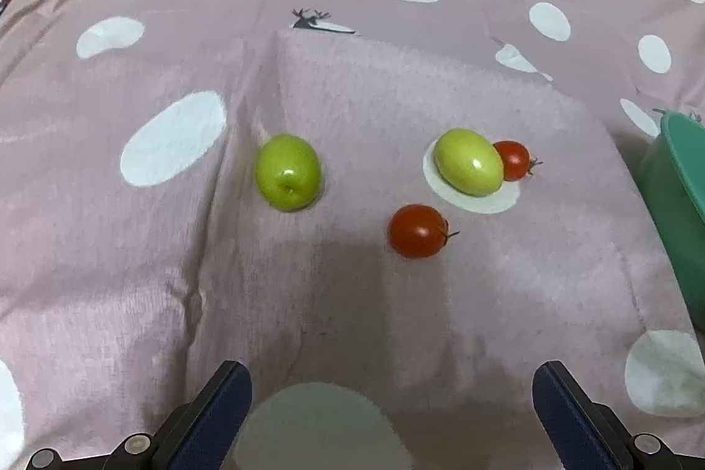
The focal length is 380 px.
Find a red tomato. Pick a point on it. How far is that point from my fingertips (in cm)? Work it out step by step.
Where the fingertips would meet: pixel (392, 357), depth ≈ 13.1 cm
Red tomato: pixel (419, 230), depth ≈ 18.5 cm
Forward = object depth - fingertip depth = 18.5 - 13.1 = 5.4 cm
Right of the fingertips ≈ 1.3 cm
Down from the fingertips ≈ -4.8 cm
Total distance = √(forward² + right² + down²) = √(5.4² + 1.3² + (-4.8)²) = 7.3 cm
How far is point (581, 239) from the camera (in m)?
0.227
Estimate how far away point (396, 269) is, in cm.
19.3
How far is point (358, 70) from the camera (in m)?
0.246
